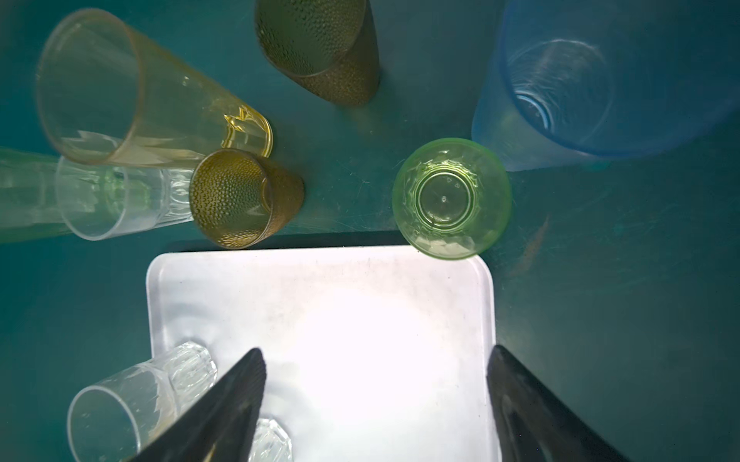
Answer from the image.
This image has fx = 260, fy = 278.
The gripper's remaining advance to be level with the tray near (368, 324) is 12.6 cm.
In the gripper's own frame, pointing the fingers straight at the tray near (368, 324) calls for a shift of 0.3 cm left and 11.6 cm down.
